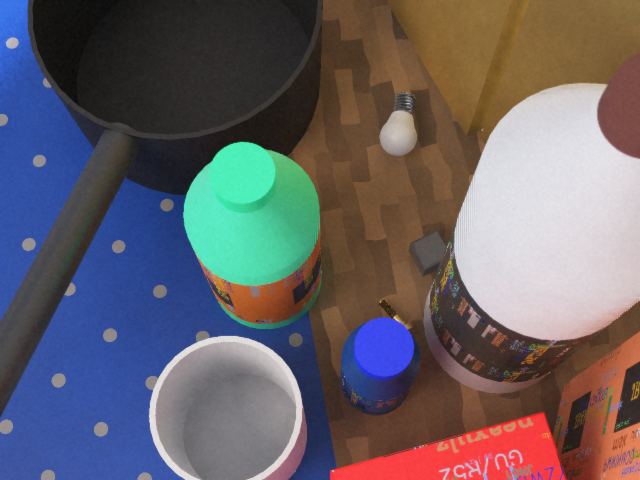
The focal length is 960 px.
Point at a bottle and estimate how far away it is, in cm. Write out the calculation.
Position in the image: (256, 234)
Edges: (199, 262), (318, 207)
Span in the image = √((318 − 199)² + (262 − 207)²) = 131 px
Real span ≈ 6.6 cm
Distance = focal length × real span ÷ span in the image = 960 × 6.6 ÷ 131 = 48.4 cm
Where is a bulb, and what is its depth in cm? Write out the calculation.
Position in the image: (400, 126)
Edges: (385, 124), (413, 124)
Span in the image = 413 − 385 = 28 px
Real span ≈ 1.8 cm
Distance = focal length × real span ÷ span in the image = 960 × 1.8 ÷ 28 = 61.7 cm
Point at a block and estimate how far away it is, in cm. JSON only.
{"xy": [428, 252], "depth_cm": 58.5}
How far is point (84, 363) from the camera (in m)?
0.588
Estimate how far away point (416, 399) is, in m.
0.577
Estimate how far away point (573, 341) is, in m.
0.437
